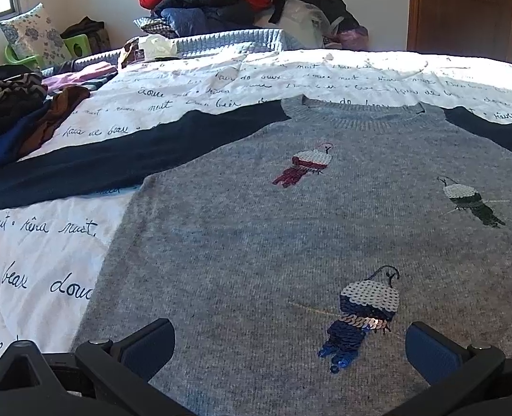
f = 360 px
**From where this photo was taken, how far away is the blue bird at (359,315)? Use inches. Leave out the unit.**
7.4

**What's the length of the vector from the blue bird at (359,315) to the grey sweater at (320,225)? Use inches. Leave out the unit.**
3.0

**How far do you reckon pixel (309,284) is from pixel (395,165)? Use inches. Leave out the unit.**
6.4

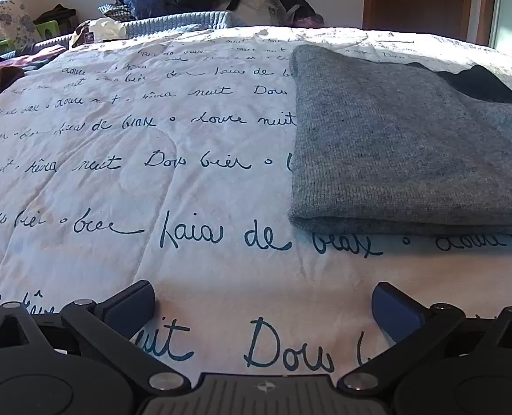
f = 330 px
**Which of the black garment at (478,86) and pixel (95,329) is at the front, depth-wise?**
pixel (95,329)

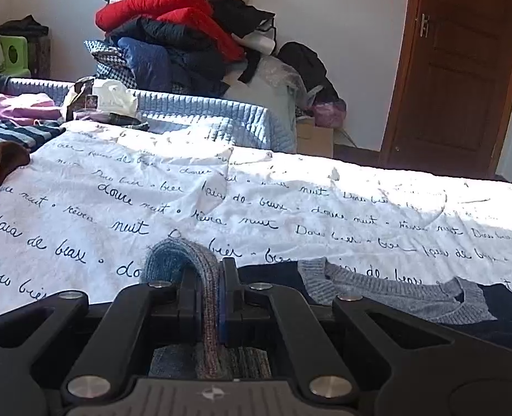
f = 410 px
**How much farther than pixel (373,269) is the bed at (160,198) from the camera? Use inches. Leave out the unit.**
3.0

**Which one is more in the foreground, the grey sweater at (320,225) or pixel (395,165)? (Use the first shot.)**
grey sweater at (320,225)

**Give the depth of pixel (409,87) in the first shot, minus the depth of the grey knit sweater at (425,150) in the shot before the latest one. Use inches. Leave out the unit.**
12.9

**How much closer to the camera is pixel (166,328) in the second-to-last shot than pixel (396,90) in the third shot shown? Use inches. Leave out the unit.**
89.6

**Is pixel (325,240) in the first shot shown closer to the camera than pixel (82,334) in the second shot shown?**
No.

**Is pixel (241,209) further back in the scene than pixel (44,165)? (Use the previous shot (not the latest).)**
No.

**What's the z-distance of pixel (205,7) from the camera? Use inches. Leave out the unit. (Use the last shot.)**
66.8

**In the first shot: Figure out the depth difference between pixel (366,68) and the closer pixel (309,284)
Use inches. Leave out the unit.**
15.1

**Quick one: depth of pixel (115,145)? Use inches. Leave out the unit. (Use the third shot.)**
25.4

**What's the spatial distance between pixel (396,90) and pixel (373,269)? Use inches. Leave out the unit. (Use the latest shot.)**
89.0

